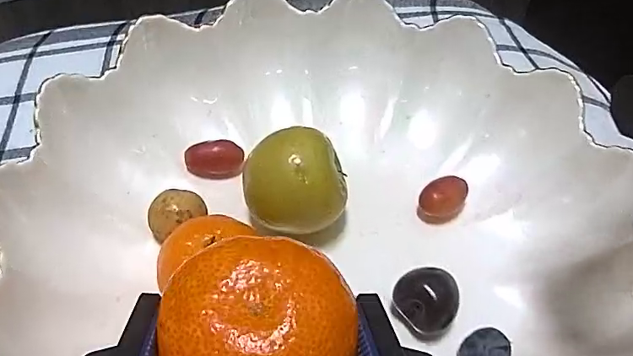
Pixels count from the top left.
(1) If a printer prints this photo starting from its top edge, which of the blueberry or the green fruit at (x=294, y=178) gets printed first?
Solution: the green fruit
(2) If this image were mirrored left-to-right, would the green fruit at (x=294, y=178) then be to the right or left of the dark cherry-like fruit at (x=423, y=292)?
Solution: right
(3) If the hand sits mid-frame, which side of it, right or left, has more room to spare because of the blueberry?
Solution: left
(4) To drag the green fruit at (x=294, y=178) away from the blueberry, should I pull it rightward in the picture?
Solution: no
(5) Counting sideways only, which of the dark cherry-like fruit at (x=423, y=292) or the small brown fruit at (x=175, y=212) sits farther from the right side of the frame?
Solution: the small brown fruit
